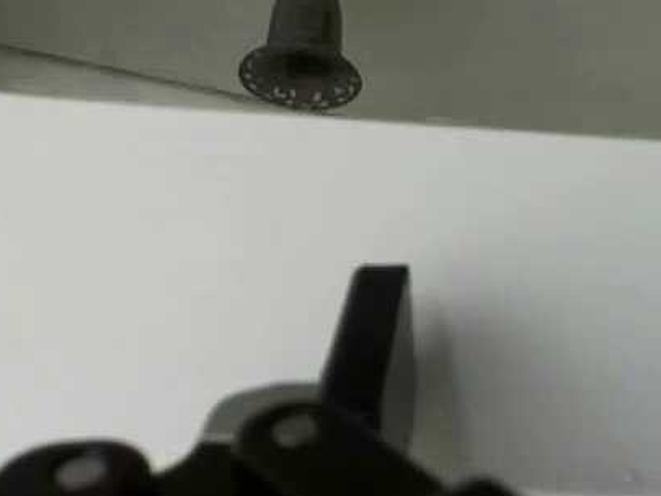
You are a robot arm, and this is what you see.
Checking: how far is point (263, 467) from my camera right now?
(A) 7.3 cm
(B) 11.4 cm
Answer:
B
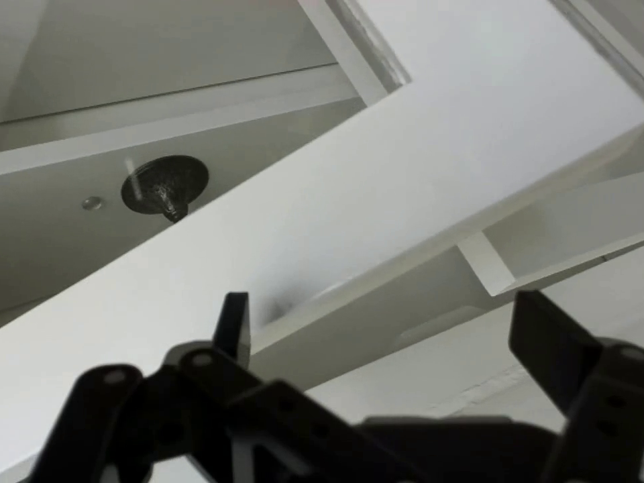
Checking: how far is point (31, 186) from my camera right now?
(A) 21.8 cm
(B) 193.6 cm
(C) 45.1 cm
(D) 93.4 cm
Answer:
C
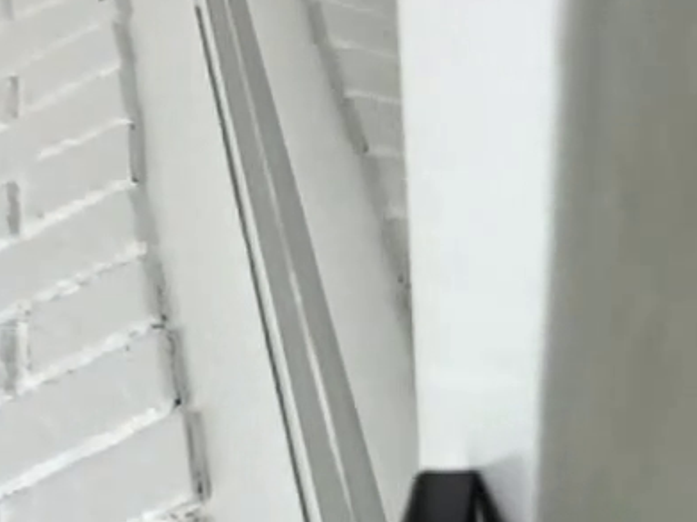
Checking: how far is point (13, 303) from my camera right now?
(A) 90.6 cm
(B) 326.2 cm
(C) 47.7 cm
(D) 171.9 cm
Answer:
A
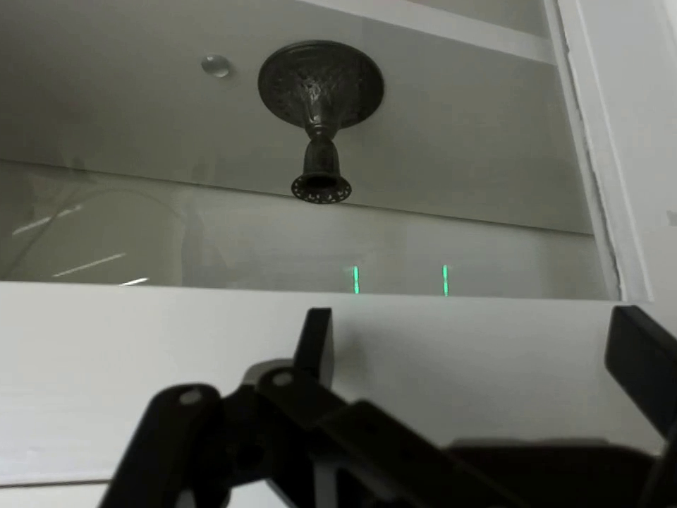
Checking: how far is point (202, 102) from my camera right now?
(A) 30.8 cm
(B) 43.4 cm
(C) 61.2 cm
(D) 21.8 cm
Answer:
B
